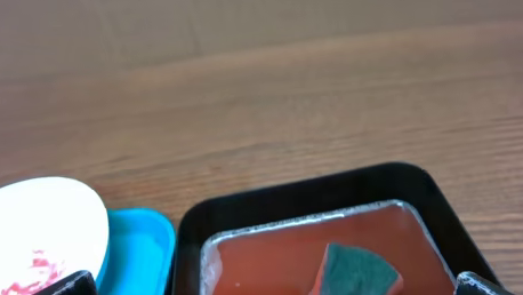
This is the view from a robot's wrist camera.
**Question:** If you stood in front of the camera, facing it, which way, left or right, would you turn your head to look straight at the sponge?
**Answer:** left

**Question:** Imagine arms parked at each side of the frame. Which arm, left or right, would need to stretch less to reach the bright plate near (26,236)?
**Answer:** left

**Question:** After a horizontal flip of this photo, the sponge would be on which side of the gripper: right or left?
**Answer:** left

**Question:** Scanning the photo from its right edge to its left, does the centre come before or after the bright plate near (26,236)?
**Answer:** before

